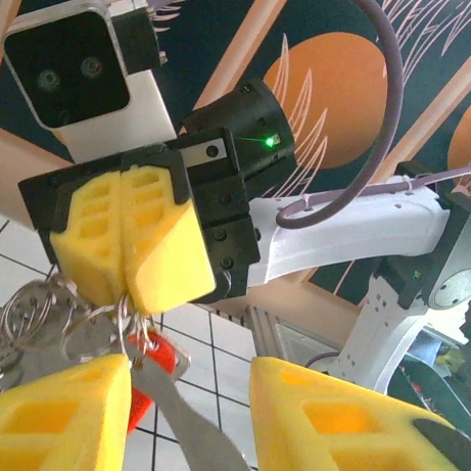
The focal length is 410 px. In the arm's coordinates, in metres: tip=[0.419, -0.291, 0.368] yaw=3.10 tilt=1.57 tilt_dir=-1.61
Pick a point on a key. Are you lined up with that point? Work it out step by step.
Key: pixel (184, 422)
Going straight down, the gripper lands: below the picture
Error right in the picture ≈ 0.010 m
Error up in the picture ≈ 0.004 m
Picture right, in the arm's axes = (cos(yaw), sin(yaw)) = (cos(3.10), sin(3.10)) = (-0.999, 0.042)
Picture up, in the arm's axes = (-sin(yaw), cos(yaw)) = (-0.042, -0.999)
Move = error right × picture right + error up × picture up = 0.010 × (-0.999, 0.042) + 0.004 × (-0.042, -0.999) = (-0.010, -0.004) m
New position = tip + move = (0.419, -0.291) + (-0.010, -0.004) = (0.409, -0.295) m
Length of the move = √((-0.010)² + (-0.004)²) = 0.011 m
Lined up (within 0.02 m)? 0.011 < 0.02, so yes
